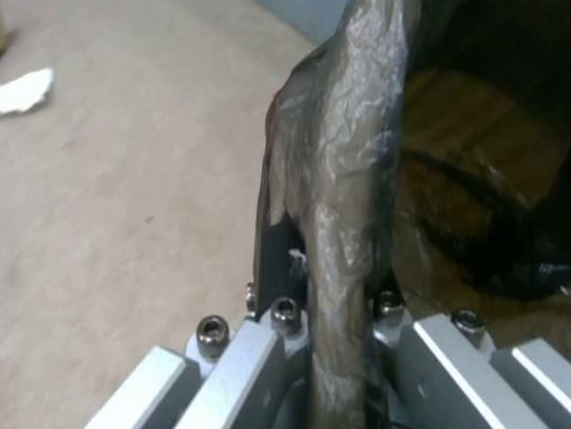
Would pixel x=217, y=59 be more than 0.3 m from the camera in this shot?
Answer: Yes.
